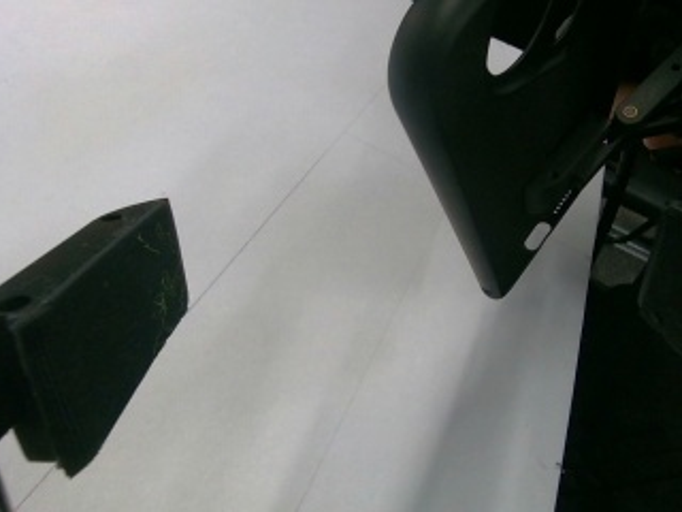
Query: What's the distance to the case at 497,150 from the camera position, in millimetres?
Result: 147
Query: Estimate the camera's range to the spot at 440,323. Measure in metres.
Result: 0.260
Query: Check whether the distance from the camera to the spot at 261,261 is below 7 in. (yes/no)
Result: No
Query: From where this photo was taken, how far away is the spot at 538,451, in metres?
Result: 0.226
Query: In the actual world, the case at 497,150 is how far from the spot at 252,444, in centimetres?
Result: 15.9
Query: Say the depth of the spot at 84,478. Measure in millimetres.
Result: 189
